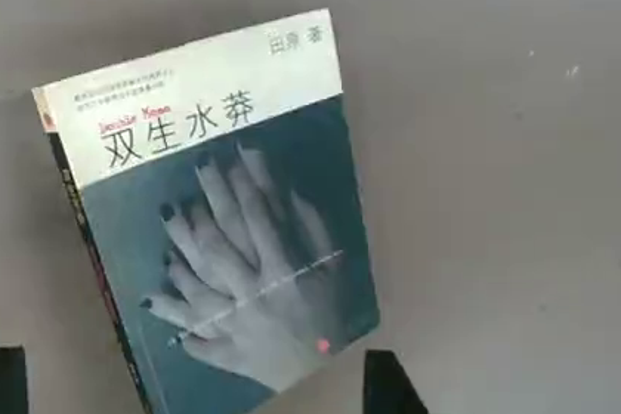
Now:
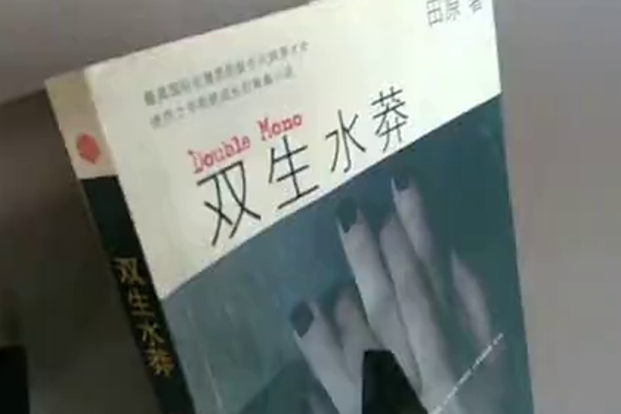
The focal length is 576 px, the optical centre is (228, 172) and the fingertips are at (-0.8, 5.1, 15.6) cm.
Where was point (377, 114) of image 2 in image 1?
[227, 106]
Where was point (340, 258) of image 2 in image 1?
[196, 183]
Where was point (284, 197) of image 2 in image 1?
[157, 148]
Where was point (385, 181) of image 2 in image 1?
[233, 144]
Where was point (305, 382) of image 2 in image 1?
[167, 244]
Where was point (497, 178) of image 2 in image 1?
[339, 147]
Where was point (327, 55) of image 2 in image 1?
[189, 74]
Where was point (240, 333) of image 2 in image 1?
[125, 212]
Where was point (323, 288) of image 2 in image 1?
[183, 198]
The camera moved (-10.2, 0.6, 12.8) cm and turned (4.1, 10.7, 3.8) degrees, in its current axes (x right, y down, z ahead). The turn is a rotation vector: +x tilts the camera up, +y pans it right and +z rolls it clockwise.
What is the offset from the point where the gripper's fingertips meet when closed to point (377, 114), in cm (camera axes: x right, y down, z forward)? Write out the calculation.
In image 1: (227, 106)
Lens distortion: small
With the camera's turn undone = (227, 106) rotated by (-4.1, -10.7, -3.8) degrees = (115, 151)
Shift in x = 115 − 377 = -262 px
Pixels from centre = 115 − 228 = -113 px
Depth = (focal length × move right − pixels from centre × move ahead) / shift = (576 × (-10.2) − (-113) × 12.8) / (-262) = (-5875.2 − (-1446.4)) / (-262) = -4428.8 / (-262) = 16.9 cm
Right of the camera = (x − centre x) × depth / focal length = (377 − 228) × 16.9 / 576 = 4.4 cm
Down from the camera = (y − centre y) × depth / focal length = (114 − 172) × 16.9 / 576 = -1.7 cm
Offset = (right, down, depth) − fingertips = (4.4, -1.7, 16.9) − (-0.8, 5.1, 15.6) = (5.2, -6.8, 1.3) cm
If I closed now, would that point be between the fingertips? no
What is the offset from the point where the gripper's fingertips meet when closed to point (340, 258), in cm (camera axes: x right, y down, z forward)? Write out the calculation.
In image 1: (196, 183)
Lens distortion: small
With the camera's turn undone = (196, 183) rotated by (-4.1, -10.7, -3.8) degrees = (88, 231)
Shift in x = 88 − 340 = -252 px
Pixels from centre = 88 − 228 = -140 px
Depth = (focal length × move right − pixels from centre × move ahead) / shift = (576 × (-10.2) − (-140) × 12.8) / (-252) = (-5875.2 − (-1792)) / (-252) = -4083.2 / (-252) = 16.2 cm
Right of the camera = (x − centre x) × depth / focal length = (340 − 228) × 16.2 / 576 = 3.1 cm
Down from the camera = (y − centre y) × depth / focal length = (258 − 172) × 16.2 / 576 = 2.4 cm
Offset = (right, down, depth) − fingertips = (3.1, 2.4, 16.2) − (-0.8, 5.1, 15.6) = (3.9, -2.7, 0.6) cm
If I closed now, would that point be between the fingertips? no
